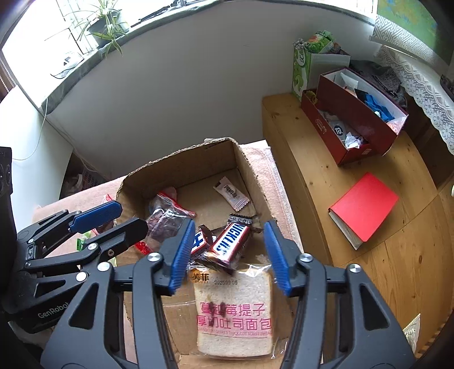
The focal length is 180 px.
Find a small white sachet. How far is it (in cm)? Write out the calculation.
Position in the image: (231, 193)
Edges: (218, 181), (244, 207)
Apparent size = √((244 − 218)² + (207 − 181)²) = 37 px
Physical size ≈ 5.0 cm
Depth = focal length × physical size / apparent size = 180 × 5.0 / 37 = 24.3 cm
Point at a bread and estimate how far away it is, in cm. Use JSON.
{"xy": [235, 309], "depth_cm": 13.0}
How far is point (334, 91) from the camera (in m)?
0.426
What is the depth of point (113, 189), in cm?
28.2
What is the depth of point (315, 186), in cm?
47.8
